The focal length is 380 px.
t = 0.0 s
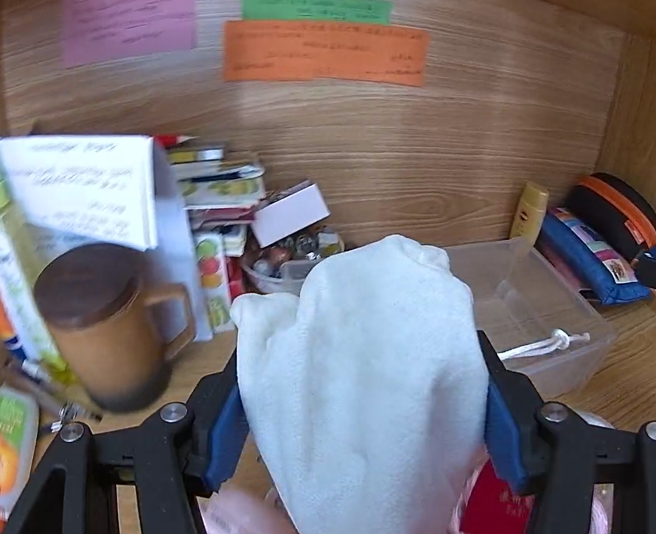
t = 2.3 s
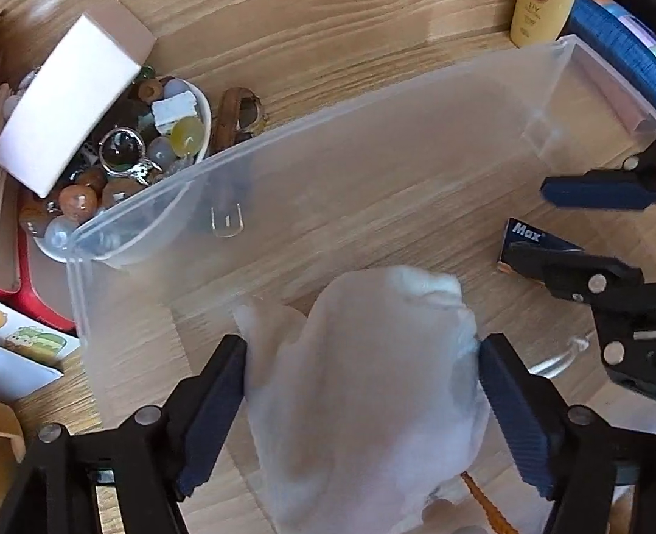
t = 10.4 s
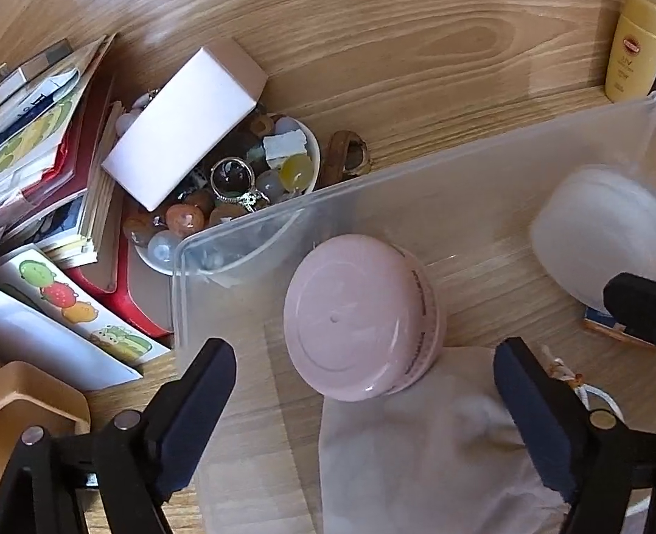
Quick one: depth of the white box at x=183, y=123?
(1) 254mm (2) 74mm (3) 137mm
3
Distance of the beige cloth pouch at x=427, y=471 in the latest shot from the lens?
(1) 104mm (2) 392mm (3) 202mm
1
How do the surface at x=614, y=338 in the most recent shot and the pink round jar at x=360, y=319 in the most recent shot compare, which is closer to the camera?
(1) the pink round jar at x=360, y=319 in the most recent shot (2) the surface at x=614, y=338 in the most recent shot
1
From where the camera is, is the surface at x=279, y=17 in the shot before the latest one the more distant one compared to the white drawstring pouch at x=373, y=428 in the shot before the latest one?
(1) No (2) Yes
2
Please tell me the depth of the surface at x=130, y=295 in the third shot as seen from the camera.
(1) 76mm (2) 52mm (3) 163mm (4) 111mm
3
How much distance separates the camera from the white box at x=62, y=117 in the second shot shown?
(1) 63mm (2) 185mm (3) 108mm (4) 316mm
3
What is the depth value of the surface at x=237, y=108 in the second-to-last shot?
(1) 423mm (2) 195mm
2
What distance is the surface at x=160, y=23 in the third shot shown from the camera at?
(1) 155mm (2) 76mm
1
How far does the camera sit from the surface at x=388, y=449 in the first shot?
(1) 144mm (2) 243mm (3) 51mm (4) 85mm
4
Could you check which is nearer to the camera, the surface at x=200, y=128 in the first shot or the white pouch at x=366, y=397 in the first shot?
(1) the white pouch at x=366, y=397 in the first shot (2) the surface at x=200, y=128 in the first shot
1
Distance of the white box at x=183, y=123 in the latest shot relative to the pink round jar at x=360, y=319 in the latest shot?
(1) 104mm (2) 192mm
1
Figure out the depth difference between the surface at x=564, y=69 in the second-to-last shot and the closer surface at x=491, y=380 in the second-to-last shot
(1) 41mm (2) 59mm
2
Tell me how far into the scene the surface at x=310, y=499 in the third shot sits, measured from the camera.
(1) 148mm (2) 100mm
1
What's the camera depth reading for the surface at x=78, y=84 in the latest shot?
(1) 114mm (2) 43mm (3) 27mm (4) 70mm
1
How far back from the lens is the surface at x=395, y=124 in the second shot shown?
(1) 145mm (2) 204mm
1
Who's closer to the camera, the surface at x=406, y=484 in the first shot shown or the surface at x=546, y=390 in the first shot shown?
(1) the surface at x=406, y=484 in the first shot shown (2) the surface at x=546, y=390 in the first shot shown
1
